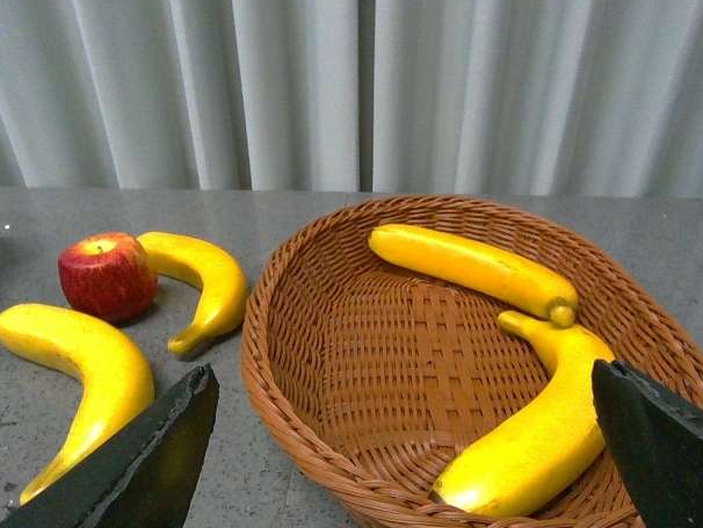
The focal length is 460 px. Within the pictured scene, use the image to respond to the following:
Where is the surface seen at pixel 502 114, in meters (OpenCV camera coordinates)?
(0.208, -0.206, 0.636)

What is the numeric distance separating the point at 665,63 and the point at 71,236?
751 millimetres

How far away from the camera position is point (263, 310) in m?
0.29

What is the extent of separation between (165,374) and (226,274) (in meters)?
0.10

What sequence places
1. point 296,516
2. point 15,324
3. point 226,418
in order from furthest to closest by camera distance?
point 15,324 → point 226,418 → point 296,516

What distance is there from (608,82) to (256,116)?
469 mm

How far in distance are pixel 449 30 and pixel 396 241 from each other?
0.34 m

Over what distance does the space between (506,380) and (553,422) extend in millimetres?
81

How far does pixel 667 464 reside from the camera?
3.05 inches

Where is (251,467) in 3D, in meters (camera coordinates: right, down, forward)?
(-0.058, 0.117, 0.263)

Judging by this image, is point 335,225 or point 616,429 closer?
point 616,429

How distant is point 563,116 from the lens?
1.987ft

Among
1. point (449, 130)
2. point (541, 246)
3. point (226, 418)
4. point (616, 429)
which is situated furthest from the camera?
point (449, 130)

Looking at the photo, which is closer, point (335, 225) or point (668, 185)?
point (335, 225)

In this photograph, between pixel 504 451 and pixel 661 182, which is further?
pixel 661 182

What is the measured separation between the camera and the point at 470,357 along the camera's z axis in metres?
0.33

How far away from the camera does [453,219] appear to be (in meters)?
0.44

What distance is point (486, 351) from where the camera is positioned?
13.26 inches

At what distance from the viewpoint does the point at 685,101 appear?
60.6cm

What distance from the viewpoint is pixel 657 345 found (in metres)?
0.26

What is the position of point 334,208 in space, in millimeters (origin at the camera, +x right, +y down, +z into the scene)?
(-22, -73, 610)

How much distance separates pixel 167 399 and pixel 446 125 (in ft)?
2.04

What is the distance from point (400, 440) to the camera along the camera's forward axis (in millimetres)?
266
